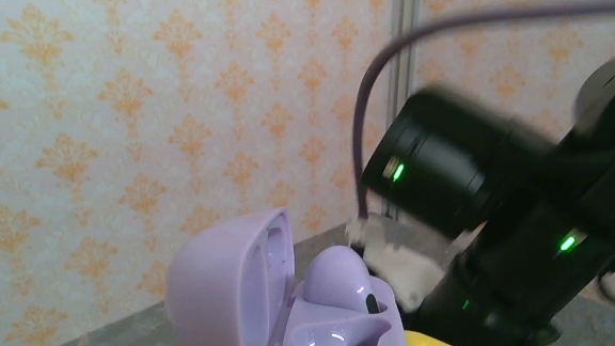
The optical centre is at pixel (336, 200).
What is the position of the pale purple earbud in cm, measured from the camera along the axes x right, y forward, z up?
(0.0, 7.8, -1.5)
How many cm is the lid from the camera along each axis? The axes are x right, y forward, z up; give signed x, y, z.
(-1.4, 5.4, -1.0)
